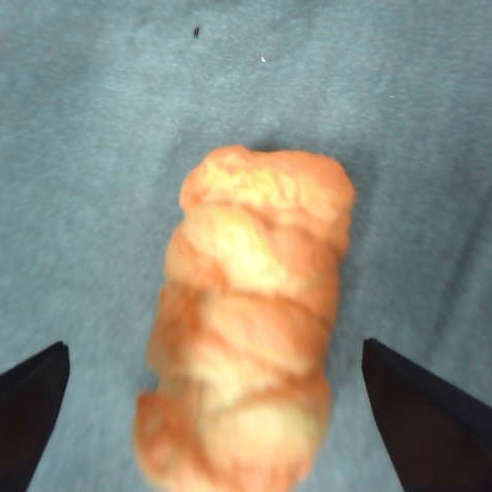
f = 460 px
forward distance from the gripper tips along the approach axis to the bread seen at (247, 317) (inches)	0.5
